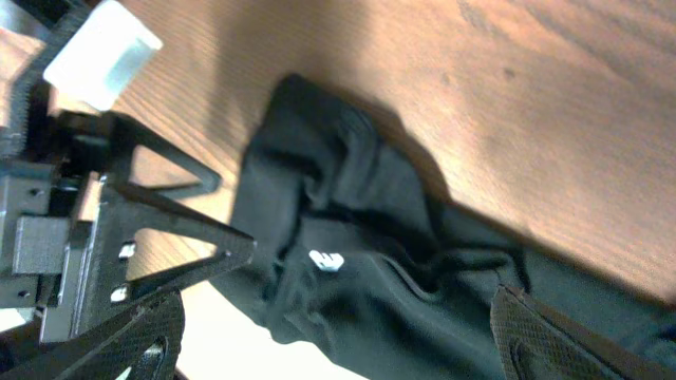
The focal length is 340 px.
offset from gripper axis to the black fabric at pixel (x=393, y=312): right 3.9 centimetres, down 10.0 centimetres
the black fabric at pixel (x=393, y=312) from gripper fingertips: 14.8 centimetres
